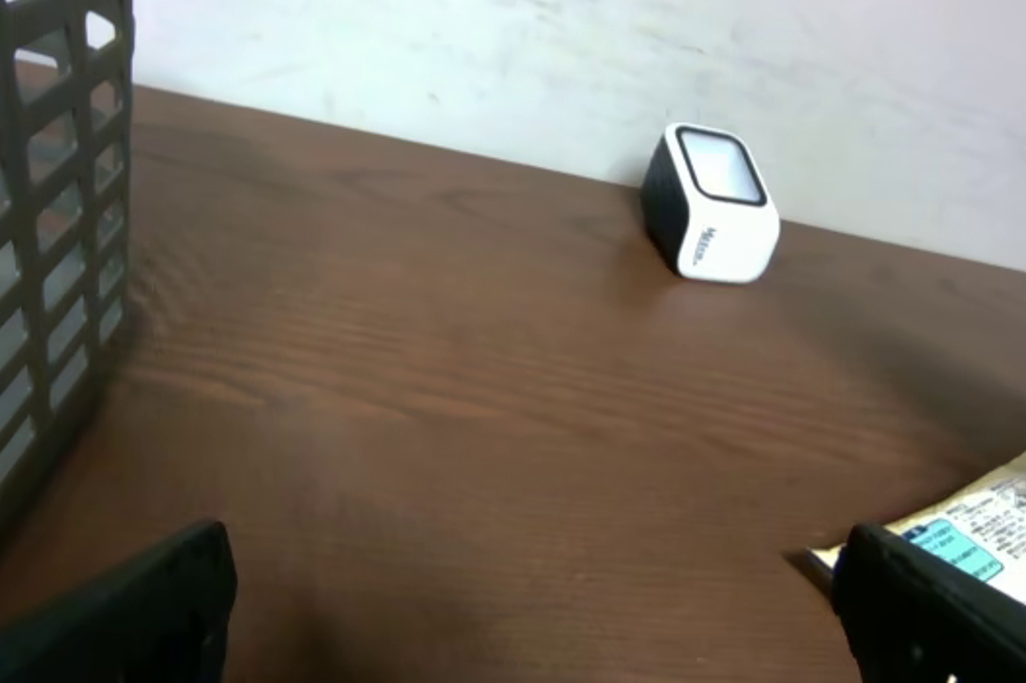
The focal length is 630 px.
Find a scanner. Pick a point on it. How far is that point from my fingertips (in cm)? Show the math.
Where the fingertips would meet: at (524, 558), depth ≈ 9.5 cm
Scanner: at (711, 201), depth ≈ 48.7 cm
Ahead = object depth - fingertip depth = 48.7 - 9.5 = 39.2 cm
Right of the fingertips ≈ 14.0 cm
Down from the fingertips ≈ -13.7 cm
Total distance = sqrt(ahead^2 + right^2 + down^2) = sqrt(39.2^2 + 14.0^2 + (-13.7)^2) = 43.8 cm
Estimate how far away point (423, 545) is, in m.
0.27
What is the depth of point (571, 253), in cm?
49.2
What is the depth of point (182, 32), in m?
0.50
